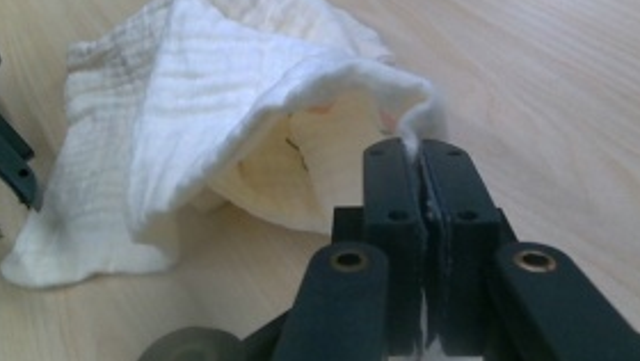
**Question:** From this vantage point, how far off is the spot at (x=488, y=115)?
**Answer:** 20.5 centimeters

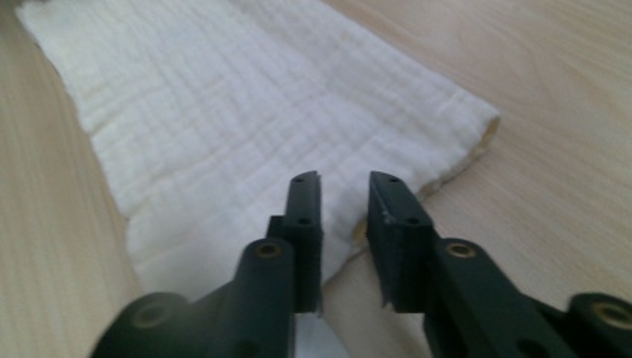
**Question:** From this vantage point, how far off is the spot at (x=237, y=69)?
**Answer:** 17.2 centimeters

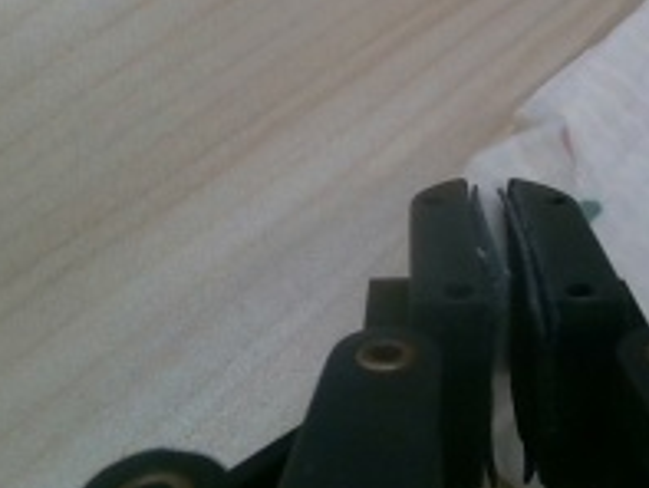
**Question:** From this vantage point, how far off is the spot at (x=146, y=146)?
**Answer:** 12.2 centimeters

